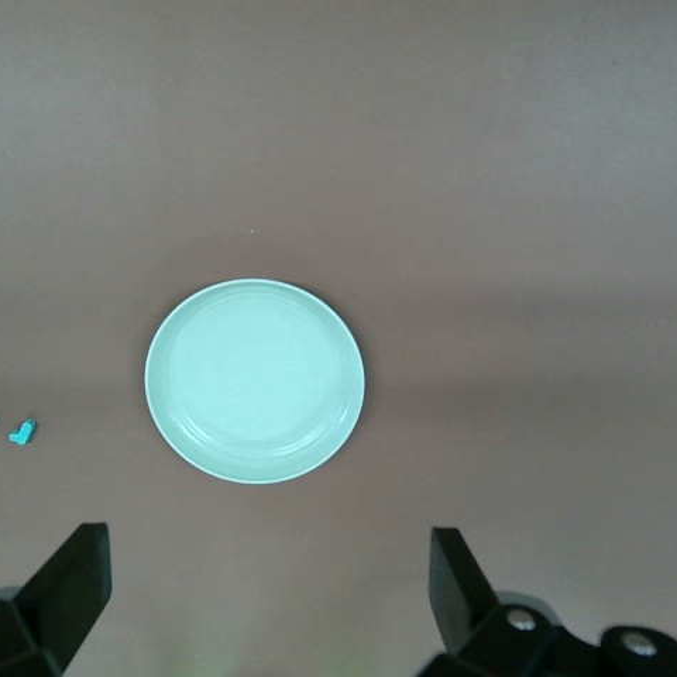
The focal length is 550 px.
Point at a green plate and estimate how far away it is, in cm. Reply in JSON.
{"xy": [254, 382], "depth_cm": 51.5}
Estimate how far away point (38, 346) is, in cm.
50.6
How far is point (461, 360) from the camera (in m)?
0.514
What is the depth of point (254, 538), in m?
0.568
